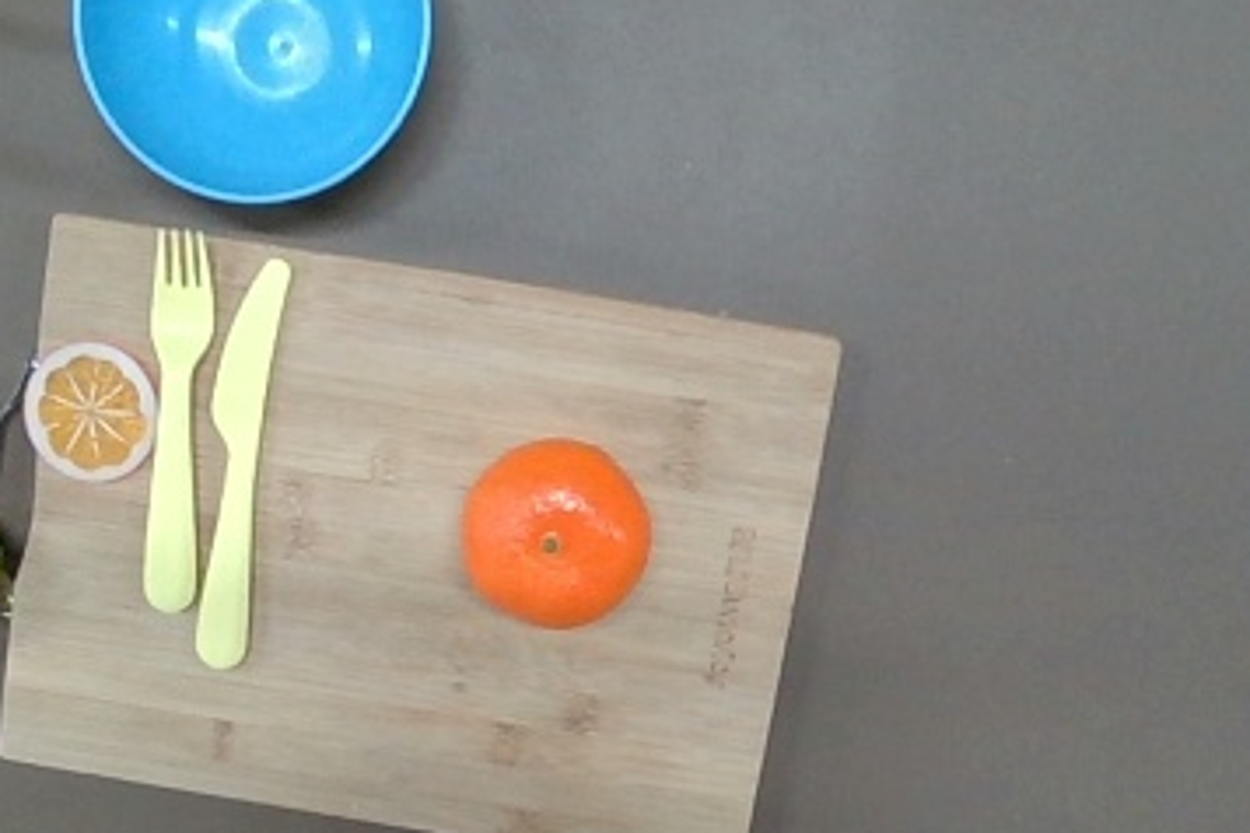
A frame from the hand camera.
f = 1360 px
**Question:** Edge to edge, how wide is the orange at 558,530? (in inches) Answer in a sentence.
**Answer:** A grasp on the orange at 558,530 requires a jaw opening of about 2.8 inches.

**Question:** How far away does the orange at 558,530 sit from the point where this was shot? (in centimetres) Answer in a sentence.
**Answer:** Relative to the camera, the orange at 558,530 sits at a depth of 51.0 centimetres.

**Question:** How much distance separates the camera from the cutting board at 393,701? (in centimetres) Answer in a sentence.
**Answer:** From where the picture was taken, the cutting board at 393,701 is about 58.3 centimetres away.

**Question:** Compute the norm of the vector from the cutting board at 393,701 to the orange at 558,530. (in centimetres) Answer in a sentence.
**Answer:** Taking depth into account, the cutting board at 393,701 and the orange at 558,530 are 12.5 centimetres apart.

